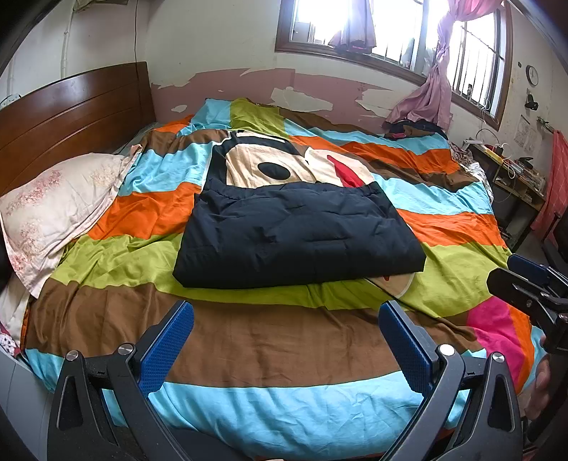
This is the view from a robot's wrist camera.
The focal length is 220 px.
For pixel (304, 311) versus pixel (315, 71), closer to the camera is pixel (304, 311).
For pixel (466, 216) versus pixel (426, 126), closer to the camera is pixel (466, 216).
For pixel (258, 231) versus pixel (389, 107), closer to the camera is pixel (258, 231).
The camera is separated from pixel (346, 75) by 1039 mm.
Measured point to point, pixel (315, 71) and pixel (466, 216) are 1113 mm apart.
